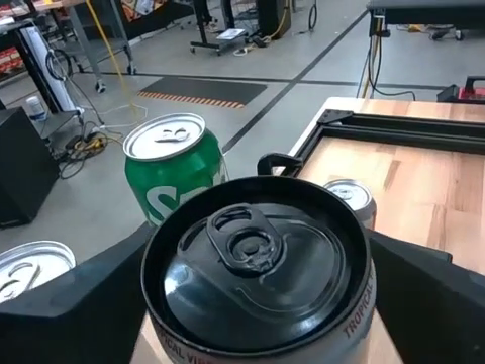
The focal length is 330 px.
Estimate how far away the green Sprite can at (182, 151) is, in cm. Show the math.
Real span ≈ 6.0 cm
Edge pixels: (131, 187), (211, 132)
Span in pixels = √((211 - 131)² + (187 - 132)²) = 97 px
Distance = focal length × real span / span in pixels = 330 × 6.0 / 97 = 20.4 cm
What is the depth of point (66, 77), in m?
3.010
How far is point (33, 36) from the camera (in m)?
2.721
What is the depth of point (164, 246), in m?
0.088
